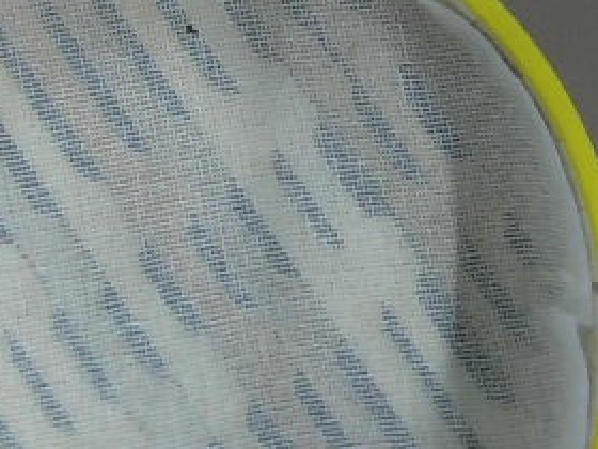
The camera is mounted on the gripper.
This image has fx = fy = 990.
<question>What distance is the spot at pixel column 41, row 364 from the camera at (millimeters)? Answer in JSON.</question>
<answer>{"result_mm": 265}</answer>
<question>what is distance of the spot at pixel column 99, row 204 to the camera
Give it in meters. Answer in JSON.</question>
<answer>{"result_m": 0.264}</answer>
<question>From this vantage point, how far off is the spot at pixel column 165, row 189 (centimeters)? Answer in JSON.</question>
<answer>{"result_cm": 26.5}</answer>
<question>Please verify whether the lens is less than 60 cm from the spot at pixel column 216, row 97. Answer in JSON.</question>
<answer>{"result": true}</answer>
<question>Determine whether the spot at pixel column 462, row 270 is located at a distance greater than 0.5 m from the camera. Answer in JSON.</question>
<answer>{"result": false}</answer>
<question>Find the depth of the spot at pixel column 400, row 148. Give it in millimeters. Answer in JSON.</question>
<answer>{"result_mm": 264}</answer>
